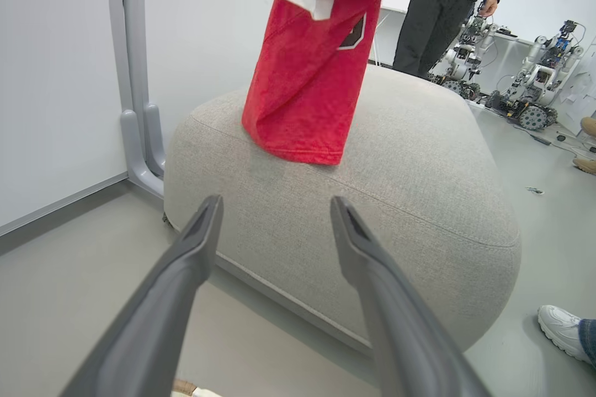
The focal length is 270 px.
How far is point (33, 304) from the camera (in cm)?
45.1
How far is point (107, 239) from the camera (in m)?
0.59
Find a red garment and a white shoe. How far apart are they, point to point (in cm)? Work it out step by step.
Red garment: pixel (307, 82), depth ≈ 33.5 cm
White shoe: pixel (560, 328), depth ≈ 56.3 cm
Difference in the image plane ≈ 76.2 cm
Depth difference = 56.3 − 33.5 = 22.8 cm
Total distance = √(difference in the image plane² + depth difference²) = √(76.2² + 22.8²) = 79.5 cm
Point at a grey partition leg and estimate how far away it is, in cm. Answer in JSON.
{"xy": [136, 127], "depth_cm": 63.5}
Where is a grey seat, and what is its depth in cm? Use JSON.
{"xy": [411, 182], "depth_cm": 34.7}
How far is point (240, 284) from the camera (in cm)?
56.9
